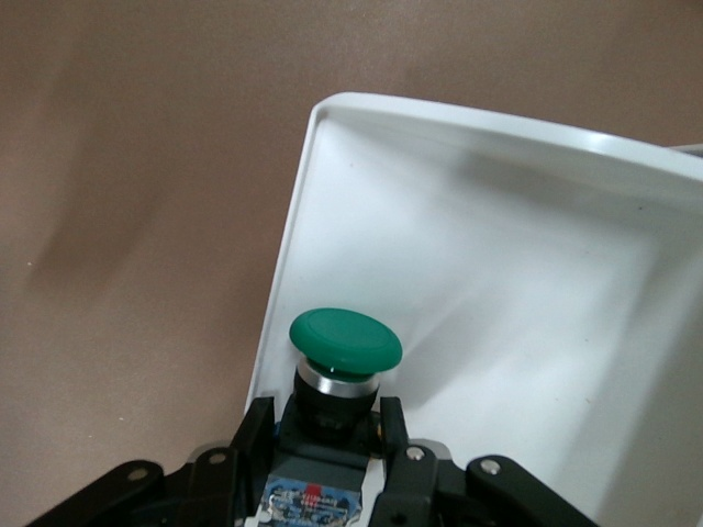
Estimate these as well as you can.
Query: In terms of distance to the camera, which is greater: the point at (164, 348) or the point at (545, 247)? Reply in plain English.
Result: The point at (164, 348), by depth.
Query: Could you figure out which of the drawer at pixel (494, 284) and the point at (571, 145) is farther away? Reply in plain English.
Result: The drawer at pixel (494, 284) sits farther back.
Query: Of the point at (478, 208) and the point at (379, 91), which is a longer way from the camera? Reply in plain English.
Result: The point at (379, 91) is the more distant one.
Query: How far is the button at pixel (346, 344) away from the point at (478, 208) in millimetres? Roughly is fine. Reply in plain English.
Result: roughly 68mm
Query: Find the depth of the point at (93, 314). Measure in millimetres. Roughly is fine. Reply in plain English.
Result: Roughly 251mm from the viewpoint.
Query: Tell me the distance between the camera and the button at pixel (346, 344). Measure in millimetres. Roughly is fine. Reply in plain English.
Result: 141mm or so.
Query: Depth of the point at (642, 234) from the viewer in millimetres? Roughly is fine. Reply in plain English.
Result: Its depth is about 154mm.
